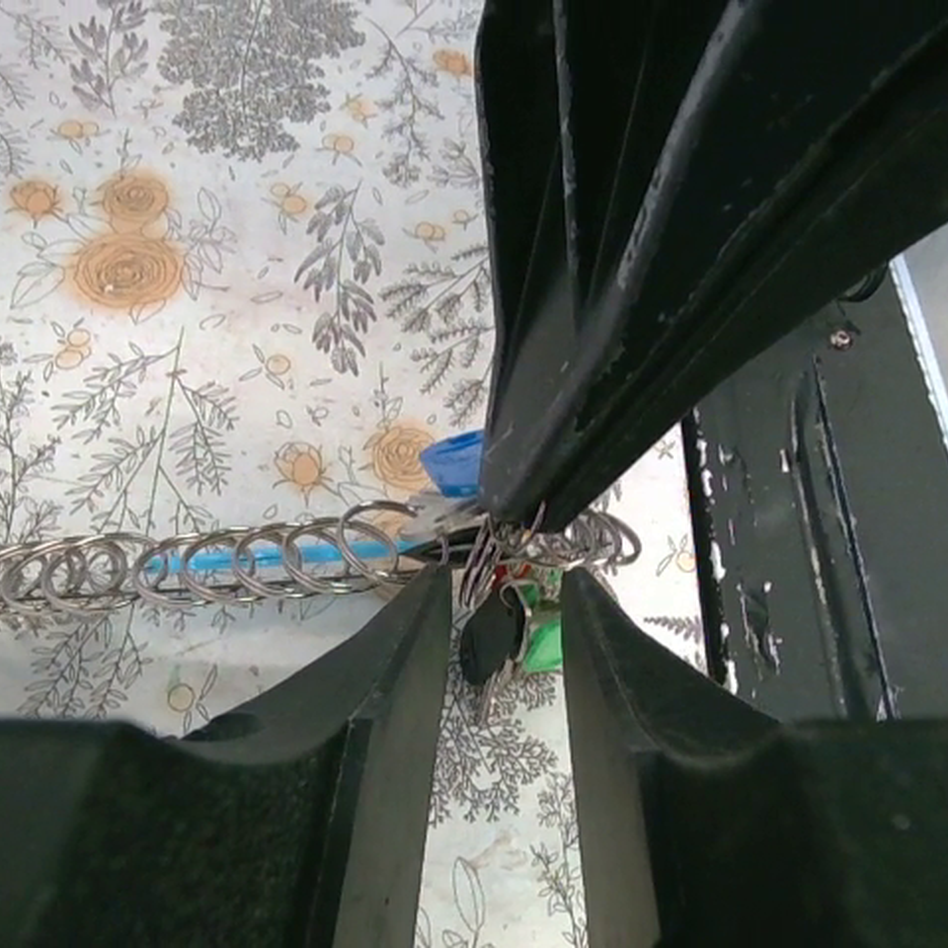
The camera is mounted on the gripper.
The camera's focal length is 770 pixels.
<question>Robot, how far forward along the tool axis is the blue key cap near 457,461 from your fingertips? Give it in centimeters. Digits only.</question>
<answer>1.3</answer>
